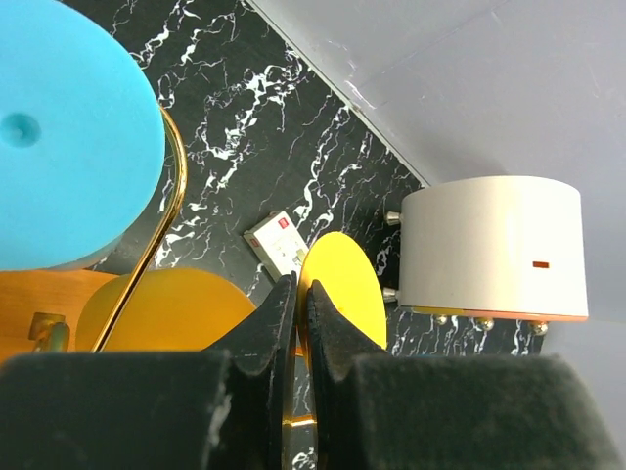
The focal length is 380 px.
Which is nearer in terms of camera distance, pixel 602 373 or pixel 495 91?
pixel 495 91

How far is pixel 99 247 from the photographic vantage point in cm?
10.6

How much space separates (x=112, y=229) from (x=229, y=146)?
412 millimetres

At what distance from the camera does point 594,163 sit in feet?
1.808

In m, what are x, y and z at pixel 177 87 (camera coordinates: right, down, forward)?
(-0.158, -0.184, 0.469)

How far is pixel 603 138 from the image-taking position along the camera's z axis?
1.685 feet

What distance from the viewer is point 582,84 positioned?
18.33 inches

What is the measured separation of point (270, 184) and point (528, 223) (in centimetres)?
32.7

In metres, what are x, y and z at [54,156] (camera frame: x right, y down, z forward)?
(-0.069, -0.022, 0.104)

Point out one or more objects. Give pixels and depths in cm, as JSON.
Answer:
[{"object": "yellow bowl", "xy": [166, 308], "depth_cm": 18.8}]

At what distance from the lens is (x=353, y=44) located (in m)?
0.553

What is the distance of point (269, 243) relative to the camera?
1.585 feet

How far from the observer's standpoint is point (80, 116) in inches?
4.22

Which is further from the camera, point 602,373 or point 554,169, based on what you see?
point 602,373

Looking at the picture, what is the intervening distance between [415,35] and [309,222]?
288mm

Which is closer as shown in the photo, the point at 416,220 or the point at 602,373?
the point at 416,220

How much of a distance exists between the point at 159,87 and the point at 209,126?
2.84 inches

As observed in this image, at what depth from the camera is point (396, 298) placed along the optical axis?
59.0 cm
